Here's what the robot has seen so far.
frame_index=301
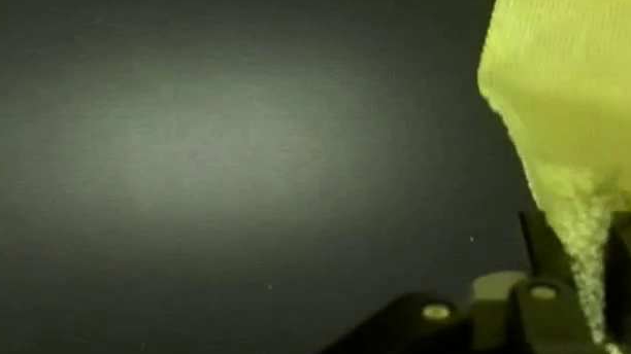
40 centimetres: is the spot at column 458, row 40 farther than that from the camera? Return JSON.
{"answer": false}

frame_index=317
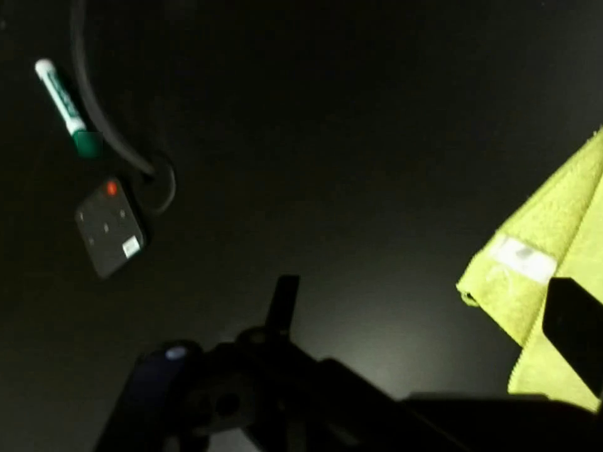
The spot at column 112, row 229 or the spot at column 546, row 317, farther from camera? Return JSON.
{"answer": "spot at column 112, row 229"}

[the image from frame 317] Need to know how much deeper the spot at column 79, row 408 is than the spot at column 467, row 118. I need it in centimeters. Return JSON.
{"answer_cm": 25.5}

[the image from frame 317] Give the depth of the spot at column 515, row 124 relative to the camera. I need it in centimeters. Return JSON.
{"answer_cm": 29.4}

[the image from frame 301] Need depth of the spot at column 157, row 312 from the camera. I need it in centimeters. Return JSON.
{"answer_cm": 32.7}

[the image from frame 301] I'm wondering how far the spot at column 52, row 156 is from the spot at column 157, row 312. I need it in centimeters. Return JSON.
{"answer_cm": 7.5}

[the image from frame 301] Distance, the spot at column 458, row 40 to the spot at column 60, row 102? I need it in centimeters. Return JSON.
{"answer_cm": 15.2}

